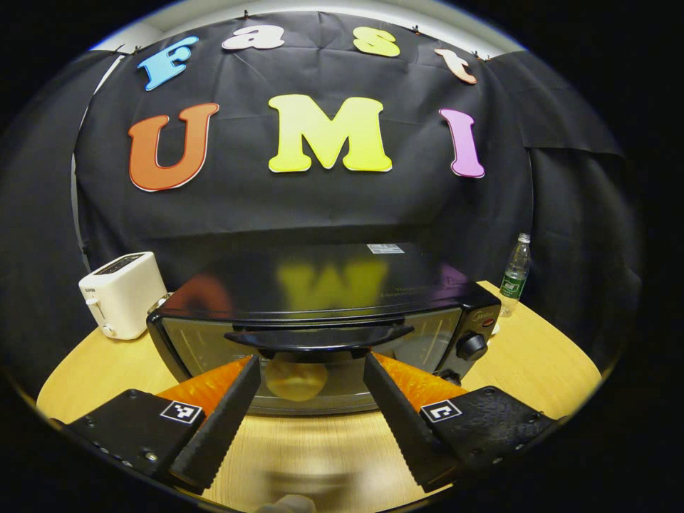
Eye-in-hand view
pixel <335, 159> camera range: 503 mm
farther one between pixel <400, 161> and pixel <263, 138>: pixel <400, 161>
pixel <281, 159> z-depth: 474 mm
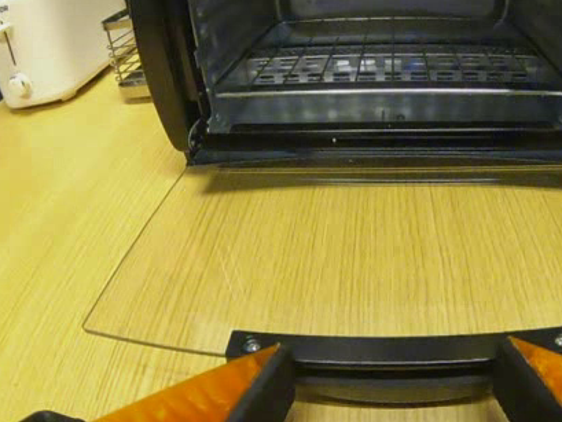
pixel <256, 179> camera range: 290 mm
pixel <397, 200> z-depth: 250 mm
